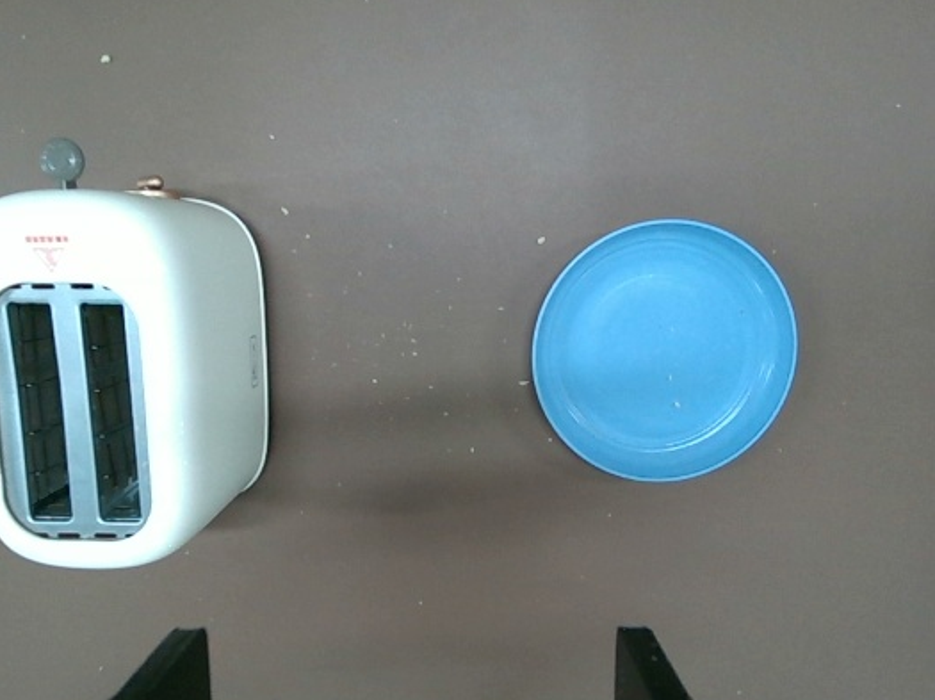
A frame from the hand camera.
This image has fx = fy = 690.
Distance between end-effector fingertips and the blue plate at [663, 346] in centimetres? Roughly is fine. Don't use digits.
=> forty-two centimetres
